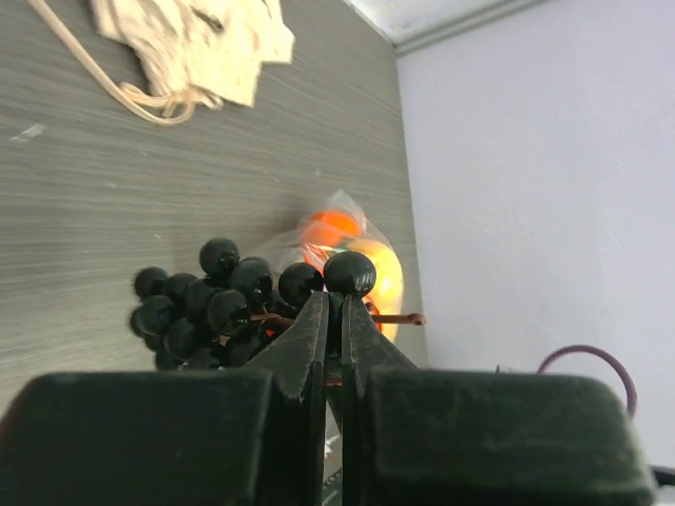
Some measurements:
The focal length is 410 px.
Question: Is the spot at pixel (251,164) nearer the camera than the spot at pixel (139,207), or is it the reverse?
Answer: spot at pixel (139,207)

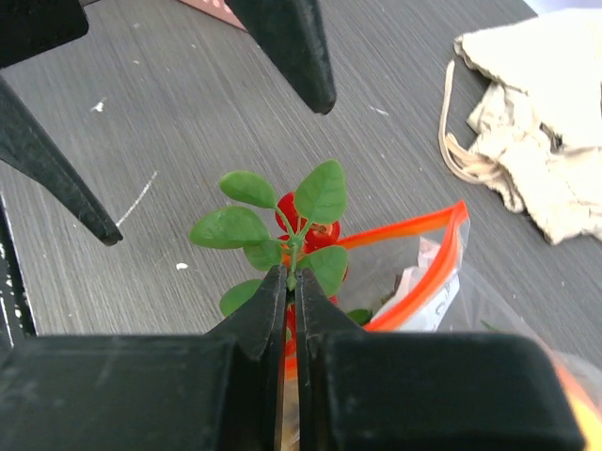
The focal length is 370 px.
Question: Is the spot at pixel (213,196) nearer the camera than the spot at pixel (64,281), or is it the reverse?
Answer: spot at pixel (64,281)

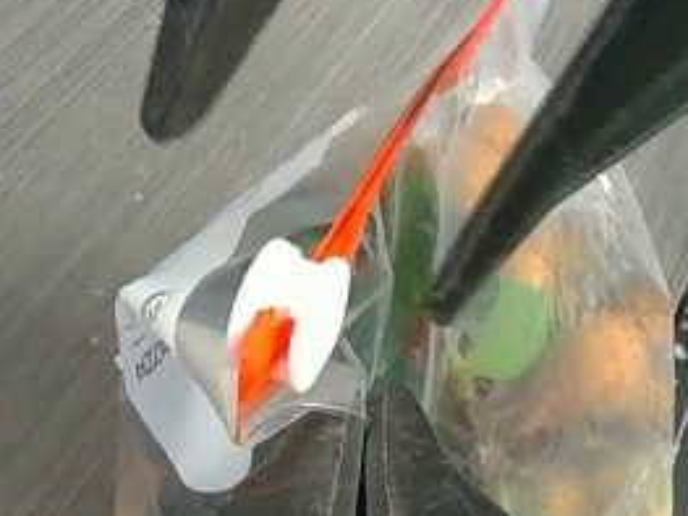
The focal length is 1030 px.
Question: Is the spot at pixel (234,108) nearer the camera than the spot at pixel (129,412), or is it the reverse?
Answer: spot at pixel (129,412)

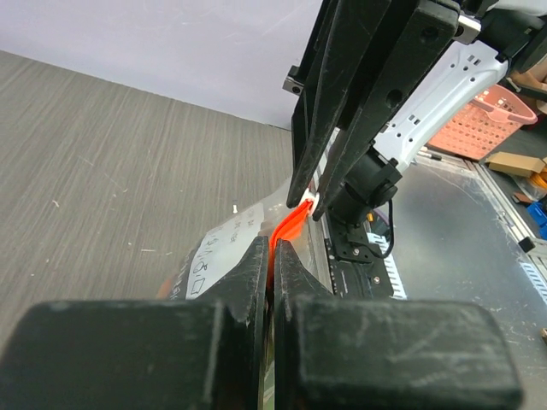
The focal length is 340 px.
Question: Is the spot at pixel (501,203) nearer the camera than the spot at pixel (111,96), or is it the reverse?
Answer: spot at pixel (111,96)

